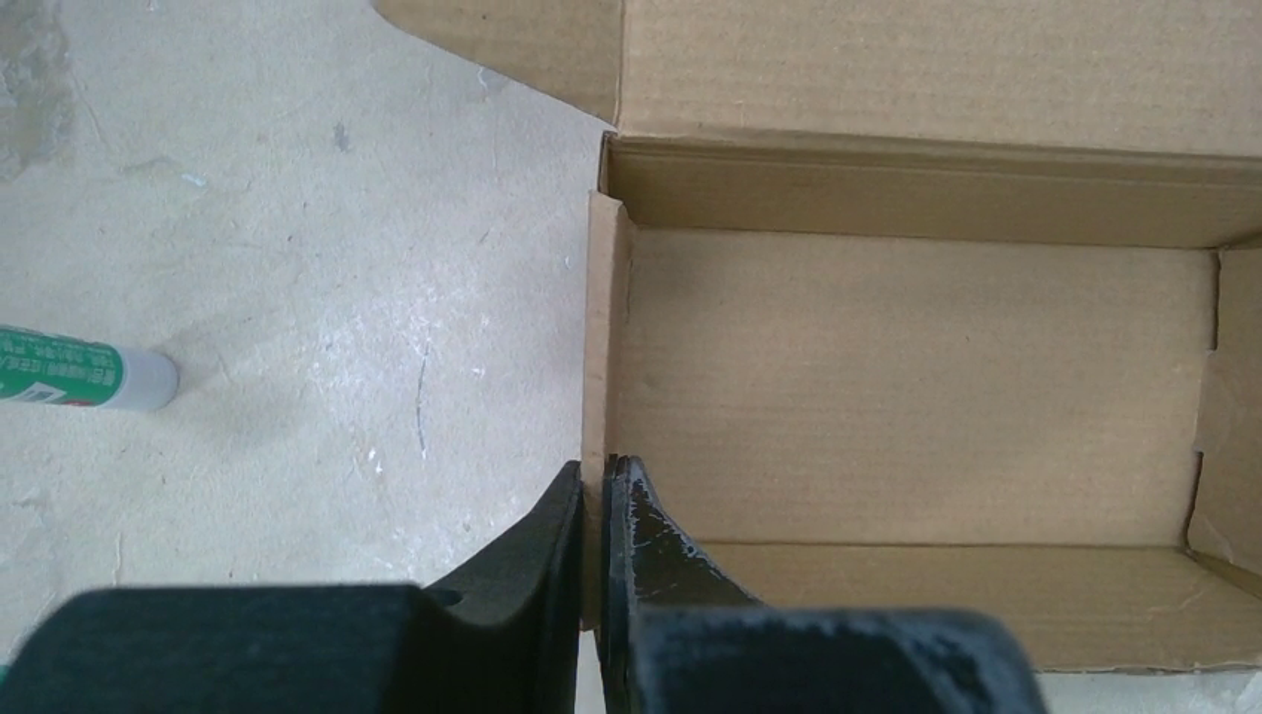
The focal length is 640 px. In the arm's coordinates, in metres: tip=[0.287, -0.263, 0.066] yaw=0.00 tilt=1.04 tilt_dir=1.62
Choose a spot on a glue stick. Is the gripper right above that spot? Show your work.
Glue stick: pixel (58, 371)
Going straight down, the gripper lands at: (606, 467)
Error right in the image: about -0.149 m
Error up in the image: about 0.024 m
Image right, in the arm's axes = (cos(yaw), sin(yaw)) = (cos(0.00), sin(0.00)) = (1.000, 0.000)
Image up, in the arm's axes = (-sin(yaw), cos(yaw)) = (0.000, 1.000)
Move = error right * image right + error up * image up = -0.149 * (1.000, 0.000) + 0.024 * (0.000, 1.000) = (-0.149, 0.024) m
Target = tip + move = (0.287, -0.263) + (-0.149, 0.024) = (0.138, -0.239) m
Distance to move = sqrt((-0.149)^2 + 0.024^2) = 0.151 m
Lined up (within 0.02 m)? 0.151 >= 0.02, so no
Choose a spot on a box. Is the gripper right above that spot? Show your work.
Box: pixel (921, 378)
Going straight down, the gripper lands at: (606, 467)
Error right in the image: about 0.087 m
Error up in the image: about 0.027 m
Image right, in the arm's axes = (cos(yaw), sin(yaw)) = (cos(0.00), sin(0.00)) = (1.000, 0.000)
Image up, in the arm's axes = (-sin(yaw), cos(yaw)) = (0.000, 1.000)
Move = error right * image right + error up * image up = 0.087 * (1.000, 0.000) + 0.027 * (0.000, 1.000) = (0.087, 0.027) m
Target = tip + move = (0.287, -0.263) + (0.087, 0.027) = (0.374, -0.236) m
Distance to move = sqrt(0.087^2 + 0.027^2) = 0.091 m
Lined up (within 0.02 m)? 0.091 >= 0.02, so no
